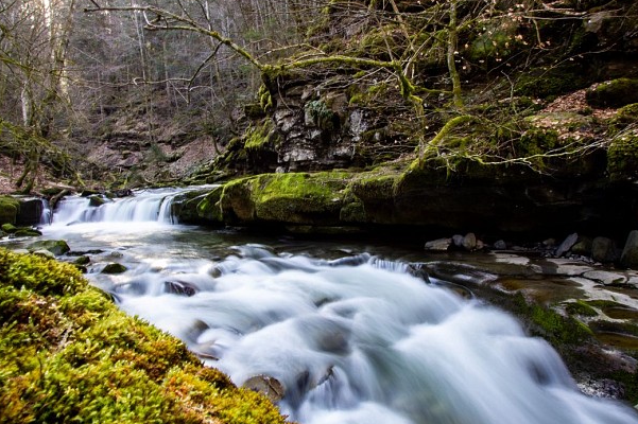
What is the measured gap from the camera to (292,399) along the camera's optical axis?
353 centimetres

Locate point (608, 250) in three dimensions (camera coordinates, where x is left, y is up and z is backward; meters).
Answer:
(-4.50, -0.59, -5.65)

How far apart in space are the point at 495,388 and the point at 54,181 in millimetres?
19857

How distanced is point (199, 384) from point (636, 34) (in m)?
8.78

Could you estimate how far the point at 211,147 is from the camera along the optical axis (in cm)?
2293

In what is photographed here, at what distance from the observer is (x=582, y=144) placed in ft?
16.7

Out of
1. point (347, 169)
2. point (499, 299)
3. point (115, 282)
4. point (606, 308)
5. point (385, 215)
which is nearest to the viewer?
point (606, 308)

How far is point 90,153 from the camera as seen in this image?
2611 cm

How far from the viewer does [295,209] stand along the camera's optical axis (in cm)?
835

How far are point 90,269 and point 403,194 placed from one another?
19.5ft

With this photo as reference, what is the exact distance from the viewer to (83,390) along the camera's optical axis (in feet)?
3.29

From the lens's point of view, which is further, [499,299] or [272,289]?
[272,289]

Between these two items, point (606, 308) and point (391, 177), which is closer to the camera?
point (606, 308)

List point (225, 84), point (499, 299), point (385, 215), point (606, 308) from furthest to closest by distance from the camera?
point (225, 84), point (385, 215), point (499, 299), point (606, 308)

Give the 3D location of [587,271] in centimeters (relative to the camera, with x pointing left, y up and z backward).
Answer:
(-384, -85, -522)

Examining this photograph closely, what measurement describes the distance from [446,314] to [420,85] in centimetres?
630

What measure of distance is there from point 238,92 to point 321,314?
20265mm

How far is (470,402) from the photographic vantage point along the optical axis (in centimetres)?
373

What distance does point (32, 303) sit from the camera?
1.34 meters

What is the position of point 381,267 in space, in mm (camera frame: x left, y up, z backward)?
(-1154, -1021, -6718)

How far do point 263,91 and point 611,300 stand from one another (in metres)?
12.7

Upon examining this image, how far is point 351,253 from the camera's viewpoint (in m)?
7.56

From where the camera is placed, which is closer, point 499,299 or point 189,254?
point 499,299
